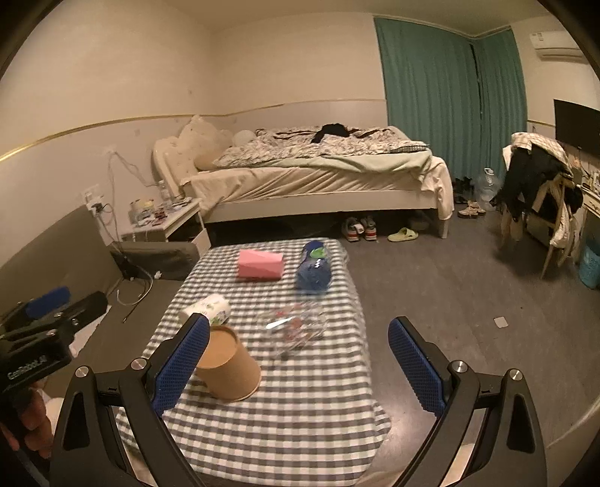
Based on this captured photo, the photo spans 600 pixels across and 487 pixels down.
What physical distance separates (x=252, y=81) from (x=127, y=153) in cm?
198.9

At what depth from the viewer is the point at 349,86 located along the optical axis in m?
2.254

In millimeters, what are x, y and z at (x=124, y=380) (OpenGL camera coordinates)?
(-60, -44, -52)

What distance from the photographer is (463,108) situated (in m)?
2.146

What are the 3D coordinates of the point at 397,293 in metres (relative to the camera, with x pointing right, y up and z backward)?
(0.516, -0.218, -1.132)

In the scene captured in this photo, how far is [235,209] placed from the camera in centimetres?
155.7

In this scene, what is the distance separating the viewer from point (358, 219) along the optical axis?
5.508 feet

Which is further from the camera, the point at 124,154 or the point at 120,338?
the point at 124,154

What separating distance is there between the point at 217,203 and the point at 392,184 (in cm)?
120.4

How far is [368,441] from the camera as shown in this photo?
0.652 ft

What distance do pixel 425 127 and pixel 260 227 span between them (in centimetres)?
252.8

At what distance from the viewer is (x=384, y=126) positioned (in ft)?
8.111

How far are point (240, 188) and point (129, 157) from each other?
0.836m

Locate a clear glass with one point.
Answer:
(296,326)

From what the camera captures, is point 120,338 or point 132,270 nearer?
point 120,338

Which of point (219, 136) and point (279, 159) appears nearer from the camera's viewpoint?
point (279, 159)

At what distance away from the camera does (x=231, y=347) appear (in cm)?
26.5

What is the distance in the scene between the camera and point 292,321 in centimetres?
39.6
